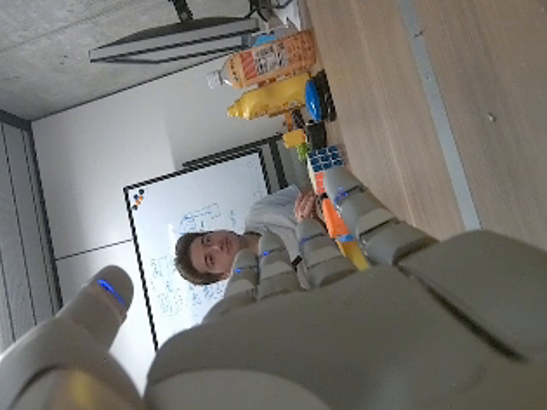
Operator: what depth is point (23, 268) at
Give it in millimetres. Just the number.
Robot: 1859
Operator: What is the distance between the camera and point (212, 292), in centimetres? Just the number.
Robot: 193.4
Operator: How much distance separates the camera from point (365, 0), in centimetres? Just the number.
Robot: 33.7
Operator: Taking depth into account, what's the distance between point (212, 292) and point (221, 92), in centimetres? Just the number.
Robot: 105.1
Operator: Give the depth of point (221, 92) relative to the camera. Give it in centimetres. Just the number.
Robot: 222.3
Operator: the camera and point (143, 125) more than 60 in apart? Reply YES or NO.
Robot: YES
